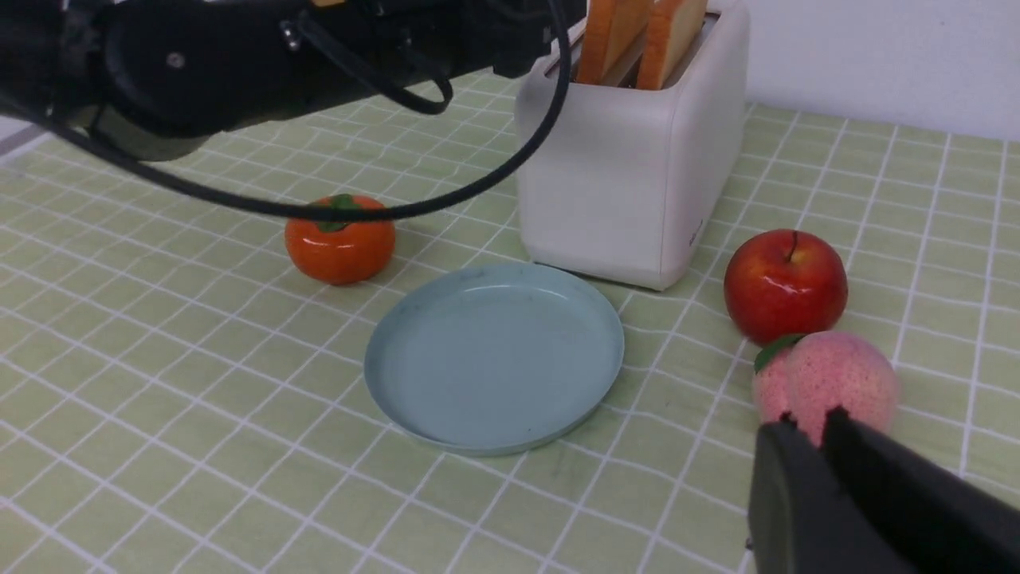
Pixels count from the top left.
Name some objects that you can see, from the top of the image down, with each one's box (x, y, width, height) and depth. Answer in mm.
white toaster: [515, 0, 235, 291]; 493 mm
orange-red tomato: [284, 194, 112, 91]; 578 mm
red apple: [724, 229, 124, 118]; 468 mm
blue-gray plate: [364, 263, 260, 193]; 524 mm
pink peach: [752, 331, 147, 115]; 402 mm

